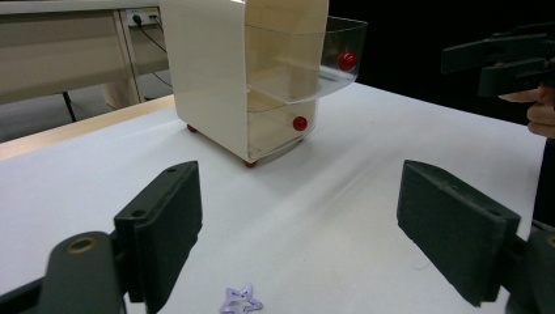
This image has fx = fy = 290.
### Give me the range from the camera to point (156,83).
2383 millimeters

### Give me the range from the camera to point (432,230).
82 millimeters

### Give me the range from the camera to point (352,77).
287 millimeters

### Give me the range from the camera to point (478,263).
68 millimeters

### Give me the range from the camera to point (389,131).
451 millimeters

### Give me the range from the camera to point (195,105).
364 millimeters

